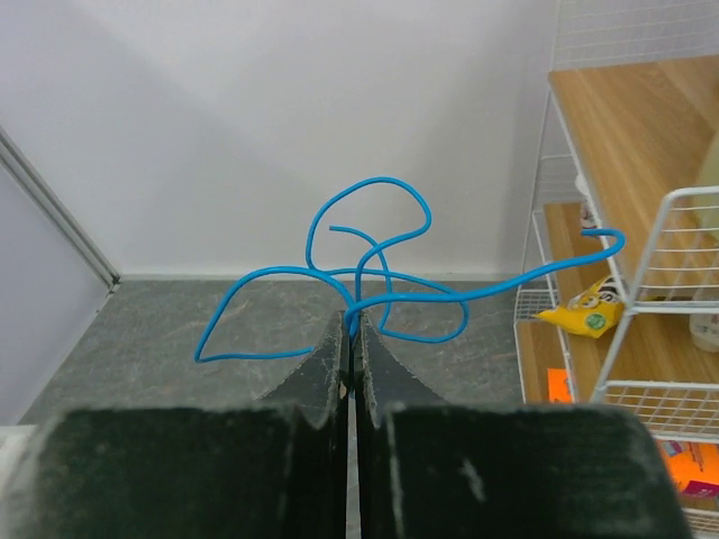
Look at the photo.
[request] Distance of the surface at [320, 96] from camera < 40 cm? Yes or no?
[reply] no
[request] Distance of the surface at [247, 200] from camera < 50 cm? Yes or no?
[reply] no
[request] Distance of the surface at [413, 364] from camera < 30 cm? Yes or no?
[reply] no
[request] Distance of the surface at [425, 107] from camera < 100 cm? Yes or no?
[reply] yes
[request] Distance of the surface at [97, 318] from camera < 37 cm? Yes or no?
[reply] no
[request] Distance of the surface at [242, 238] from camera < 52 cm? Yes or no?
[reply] no
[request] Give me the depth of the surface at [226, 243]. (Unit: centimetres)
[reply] approx. 90.6 cm
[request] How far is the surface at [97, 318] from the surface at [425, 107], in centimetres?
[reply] approx. 79.4 cm
